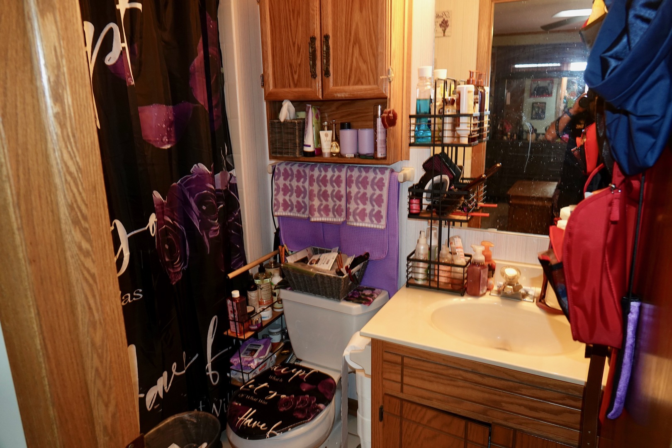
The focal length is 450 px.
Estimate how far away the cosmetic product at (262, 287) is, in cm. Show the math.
Opposite edges: (260, 263), (268, 305)
Real size ~ 19.4 cm
Size in the image = sqrt((268 - 260)**2 + (305 - 263)**2) = 43 px
Distance = focal length * real size / size in the image = 450 * 19.4 / 43 = 203.0 cm
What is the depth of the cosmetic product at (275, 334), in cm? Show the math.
Opposite edges: (275, 323), (275, 343)
Real size ~ 9.7 cm
Size in the image = 343 - 323 = 20 px
Distance = focal length * real size / size in the image = 450 * 9.7 / 20 = 218.2 cm
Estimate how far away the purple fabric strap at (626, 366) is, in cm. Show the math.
Opposite edges: (636, 298), (614, 419)
Real size ~ 17.9 cm
Size in the image = sqrt((636 - 614)**2 + (419 - 298)**2) = 123 px
Distance = focal length * real size / size in the image = 450 * 17.9 / 123 = 65.5 cm
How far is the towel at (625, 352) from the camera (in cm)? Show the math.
Opposite edges: (636, 299), (614, 418)
Real size ~ 17.8 cm
Size in the image = sqrt((636 - 614)**2 + (418 - 299)**2) = 121 px
Distance = focal length * real size / size in the image = 450 * 17.8 / 121 = 66.2 cm
